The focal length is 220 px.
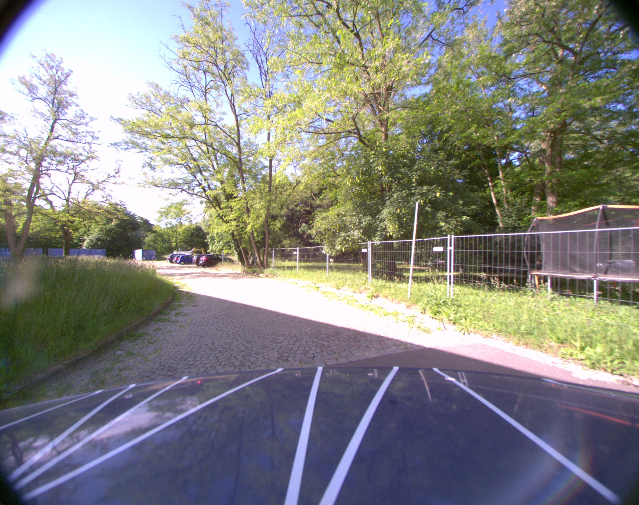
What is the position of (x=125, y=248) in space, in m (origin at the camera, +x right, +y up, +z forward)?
(-51.40, 1.74, 59.19)

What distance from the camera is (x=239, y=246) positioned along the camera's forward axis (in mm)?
20909

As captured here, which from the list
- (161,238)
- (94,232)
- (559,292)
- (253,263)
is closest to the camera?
(559,292)

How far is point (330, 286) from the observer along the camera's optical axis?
10.1 m

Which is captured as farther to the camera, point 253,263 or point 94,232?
point 94,232

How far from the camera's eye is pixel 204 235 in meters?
68.6

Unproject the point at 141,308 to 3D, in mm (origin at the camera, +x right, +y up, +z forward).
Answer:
(-4745, -1405, 5949)

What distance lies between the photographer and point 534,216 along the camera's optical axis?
13511 millimetres

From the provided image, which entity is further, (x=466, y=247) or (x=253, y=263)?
(x=253, y=263)

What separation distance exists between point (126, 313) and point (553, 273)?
11475mm

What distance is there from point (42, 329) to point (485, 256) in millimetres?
12436

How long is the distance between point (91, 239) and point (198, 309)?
68.1 m

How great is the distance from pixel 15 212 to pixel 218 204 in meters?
11.9

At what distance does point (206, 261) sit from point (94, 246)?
46.6m

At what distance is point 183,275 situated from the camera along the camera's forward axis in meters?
18.5

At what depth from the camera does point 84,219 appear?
24.6 m

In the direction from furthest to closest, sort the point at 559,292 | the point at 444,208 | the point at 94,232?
the point at 94,232
the point at 559,292
the point at 444,208

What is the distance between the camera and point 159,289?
8.78 m

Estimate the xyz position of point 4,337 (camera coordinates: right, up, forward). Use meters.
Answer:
(-4.82, -1.25, 3.42)

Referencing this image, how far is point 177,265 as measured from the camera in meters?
33.3

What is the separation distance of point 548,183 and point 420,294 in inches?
465

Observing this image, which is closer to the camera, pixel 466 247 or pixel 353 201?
pixel 466 247

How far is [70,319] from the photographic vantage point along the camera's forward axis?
408cm
